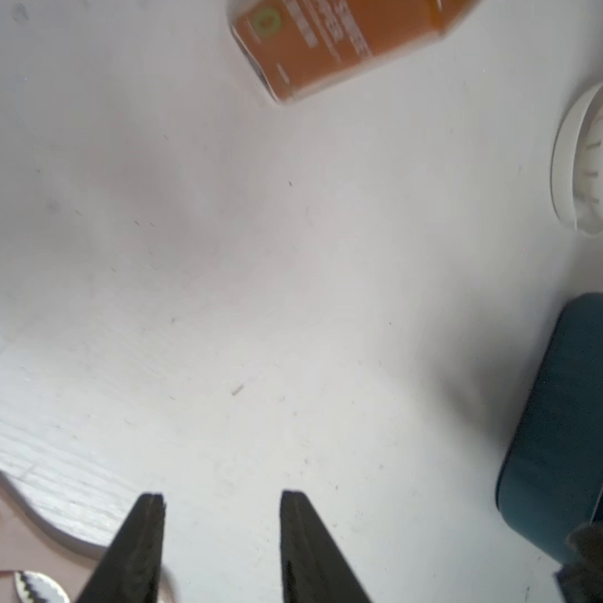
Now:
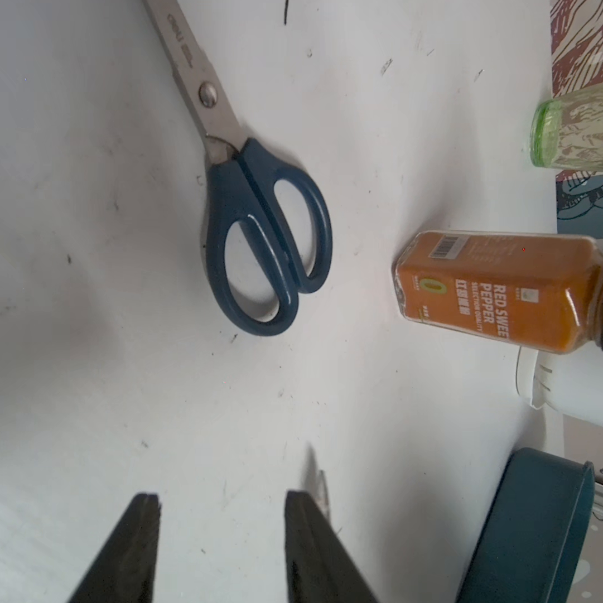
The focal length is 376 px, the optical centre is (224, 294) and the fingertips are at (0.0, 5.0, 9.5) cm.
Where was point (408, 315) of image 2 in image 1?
[278, 96]
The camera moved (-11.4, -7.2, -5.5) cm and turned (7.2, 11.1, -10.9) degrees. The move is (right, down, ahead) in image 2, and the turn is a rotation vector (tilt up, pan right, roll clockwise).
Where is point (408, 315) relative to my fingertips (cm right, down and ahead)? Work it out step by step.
In image 1: (278, 96)
Lens distortion: small
Corrected for the turn = (278, 96) rotated by (-7.2, -11.1, 10.9) degrees = (234, 161)
Disparity in x = 234 - 408 = -174 px
Pixels from centre = 234 - 224 = 10 px
Depth = (focal length · move right - pixels from centre · move ahead) / disparity = (376 · (-11.4) - 10 · (-5.5)) / (-174) = (-4286.4 - (-55)) / (-174) = -4231.4 / (-174) = 24.3 cm
Right of the camera = (x - centre x) · depth / focal length = (408 - 224) · 24.3 / 376 = 11.9 cm
Down from the camera = (y - centre y) · depth / focal length = (315 - 294) · 24.3 / 376 = 1.4 cm
From the fingertips = (right, down, depth) - fingertips = (11.9, 1.4, 24.3) - (0.0, 5.0, 9.5) = (11.9, -3.6, 14.8) cm
Would closing now pinch that exact spot? no
